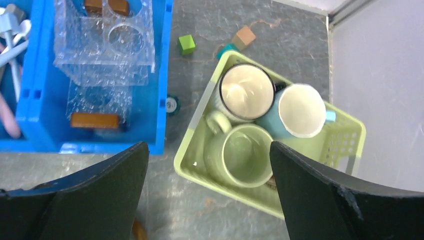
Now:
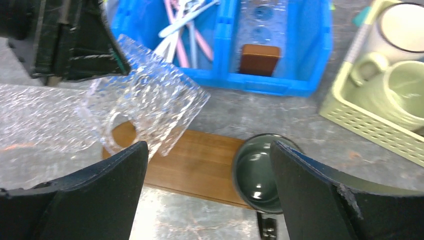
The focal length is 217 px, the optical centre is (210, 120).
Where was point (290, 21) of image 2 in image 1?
hidden
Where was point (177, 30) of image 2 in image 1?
out of view
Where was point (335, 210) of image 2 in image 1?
on the gripper
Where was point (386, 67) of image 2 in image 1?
[228, 129]
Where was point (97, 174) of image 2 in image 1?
on the gripper
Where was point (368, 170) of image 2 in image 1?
[221, 213]
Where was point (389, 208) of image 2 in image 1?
on the gripper
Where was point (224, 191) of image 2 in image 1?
out of view
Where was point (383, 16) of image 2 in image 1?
[224, 77]
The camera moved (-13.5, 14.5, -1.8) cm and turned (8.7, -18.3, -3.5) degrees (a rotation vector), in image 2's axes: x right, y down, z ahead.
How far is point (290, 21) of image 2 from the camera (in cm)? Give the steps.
Match in image 1: hidden, so can't triangulate
Estimated depth: about 43.7 cm
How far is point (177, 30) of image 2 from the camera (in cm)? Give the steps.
Match in image 1: out of view, so can't triangulate
Estimated depth: about 39.3 cm
